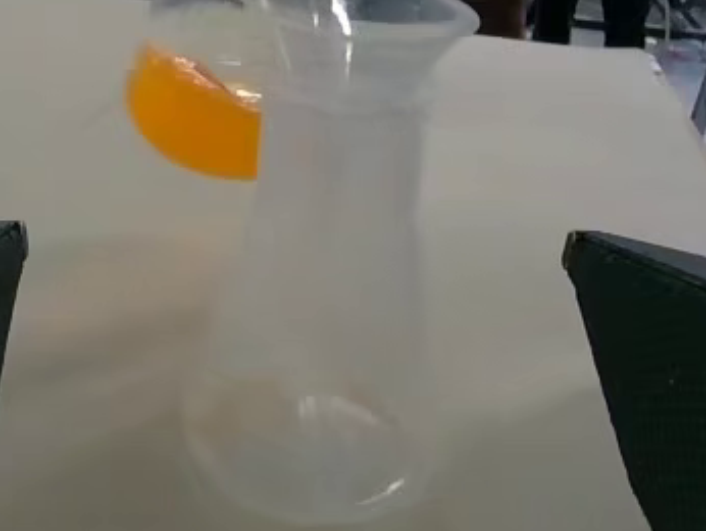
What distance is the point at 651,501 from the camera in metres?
0.087

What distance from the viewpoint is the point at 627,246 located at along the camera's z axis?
0.096 meters

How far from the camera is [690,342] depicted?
0.268ft

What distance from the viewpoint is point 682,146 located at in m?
0.600

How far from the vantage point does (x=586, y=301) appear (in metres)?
0.104

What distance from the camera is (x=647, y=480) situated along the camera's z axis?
0.289ft

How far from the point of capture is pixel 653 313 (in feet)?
0.288
